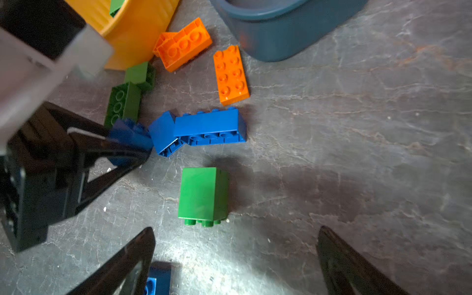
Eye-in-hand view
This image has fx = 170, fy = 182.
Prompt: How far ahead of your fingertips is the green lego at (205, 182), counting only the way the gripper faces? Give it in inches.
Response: around 1.8 in

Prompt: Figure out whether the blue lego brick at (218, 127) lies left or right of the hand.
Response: left

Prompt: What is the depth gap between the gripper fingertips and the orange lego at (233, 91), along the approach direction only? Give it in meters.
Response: around 0.120 m

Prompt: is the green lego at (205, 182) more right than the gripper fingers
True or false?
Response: false

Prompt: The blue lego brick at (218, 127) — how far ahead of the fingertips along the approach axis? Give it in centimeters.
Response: around 7.4 cm

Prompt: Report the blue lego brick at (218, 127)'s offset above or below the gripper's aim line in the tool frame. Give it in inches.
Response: 1.3 in up

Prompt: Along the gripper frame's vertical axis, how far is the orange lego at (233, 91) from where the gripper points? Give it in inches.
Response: 2.1 in up

